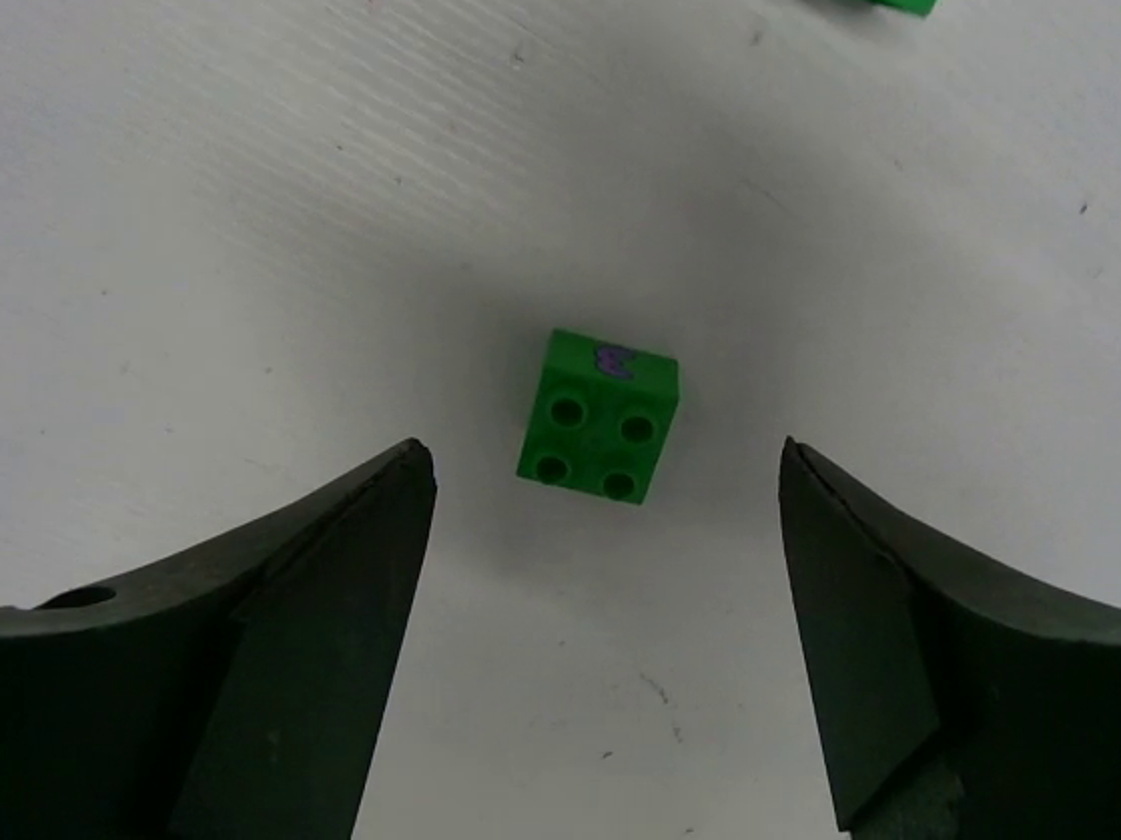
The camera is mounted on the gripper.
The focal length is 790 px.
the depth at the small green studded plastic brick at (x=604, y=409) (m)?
From the viewpoint of this photo, the small green studded plastic brick at (x=604, y=409) is 0.177 metres away.
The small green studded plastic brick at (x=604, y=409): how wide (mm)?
To fit around the small green studded plastic brick at (x=604, y=409), the fingers should spread 30 millimetres.
